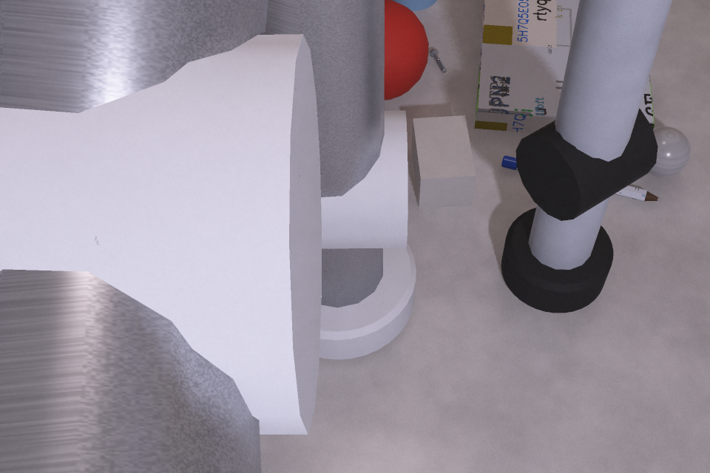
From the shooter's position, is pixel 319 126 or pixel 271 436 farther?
pixel 271 436

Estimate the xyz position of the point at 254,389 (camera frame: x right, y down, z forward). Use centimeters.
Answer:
(-1.8, 2.7, 15.1)

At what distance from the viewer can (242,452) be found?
0.146 metres

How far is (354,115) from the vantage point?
0.421 metres

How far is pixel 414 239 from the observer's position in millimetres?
638

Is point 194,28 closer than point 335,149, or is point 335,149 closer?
point 194,28

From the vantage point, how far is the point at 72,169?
5.60 inches

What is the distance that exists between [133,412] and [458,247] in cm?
51.3

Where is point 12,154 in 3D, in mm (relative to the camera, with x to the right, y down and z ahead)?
(-57, -14, 143)

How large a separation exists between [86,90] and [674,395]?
0.502 metres

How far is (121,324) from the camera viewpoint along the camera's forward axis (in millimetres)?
139

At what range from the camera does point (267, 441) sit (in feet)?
1.802

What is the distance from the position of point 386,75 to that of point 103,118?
54.1 cm

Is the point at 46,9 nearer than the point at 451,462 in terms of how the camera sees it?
Yes

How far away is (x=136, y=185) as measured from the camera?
141 millimetres

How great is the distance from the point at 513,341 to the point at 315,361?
0.411 m

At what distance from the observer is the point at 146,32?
5.84 inches
